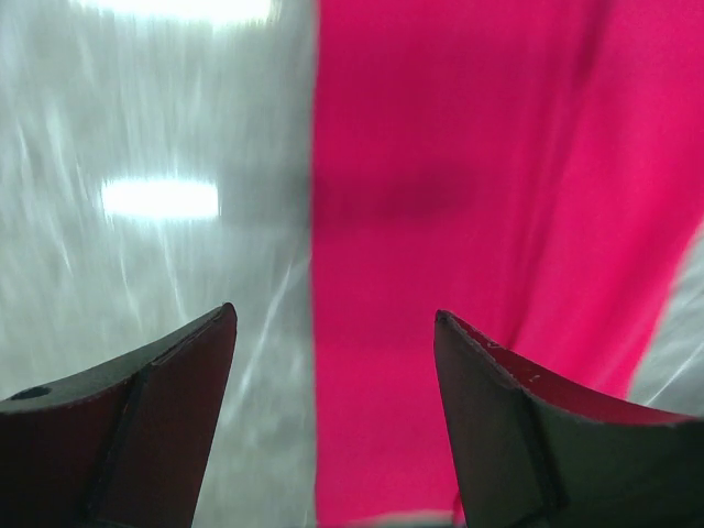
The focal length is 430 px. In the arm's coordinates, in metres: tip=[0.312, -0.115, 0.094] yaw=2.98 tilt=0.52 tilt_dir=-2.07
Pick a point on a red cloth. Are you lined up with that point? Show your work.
Red cloth: pixel (509, 147)
Spot straight below the gripper: (312, 241)
Error right in the image ≈ 0.095 m
Error up in the image ≈ 0.048 m
Image right, in the arm's axes = (cos(yaw), sin(yaw)) = (cos(2.98), sin(2.98)) = (-0.987, 0.161)
Image up, in the arm's axes = (-sin(yaw), cos(yaw)) = (-0.161, -0.987)
Move = error right × image right + error up × image up = 0.095 × (-0.987, 0.161) + 0.048 × (-0.161, -0.987) = (-0.101, -0.032) m
Target = tip + move = (0.312, -0.115) + (-0.101, -0.032) = (0.211, -0.147) m
Length of the move = √((-0.101)² + (-0.032)²) = 0.106 m
Lined up (within 0.02 m)? 0.106 ≥ 0.02, so no
